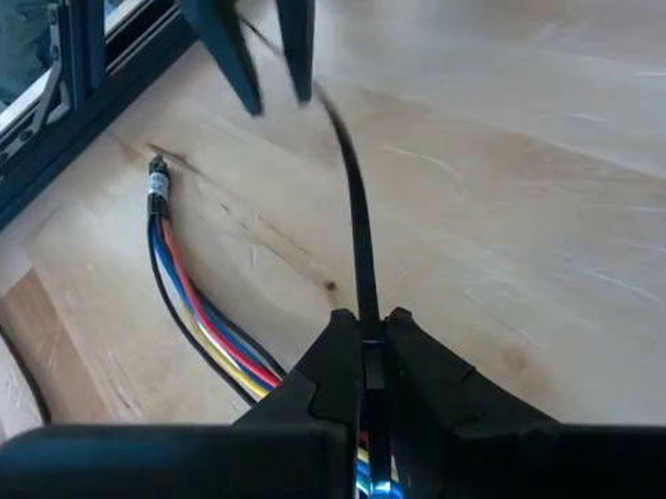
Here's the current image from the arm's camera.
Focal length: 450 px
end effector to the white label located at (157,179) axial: 135 millimeters
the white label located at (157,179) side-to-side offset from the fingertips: left: 101 millimeters
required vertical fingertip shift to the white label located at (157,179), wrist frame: up: 12 millimeters
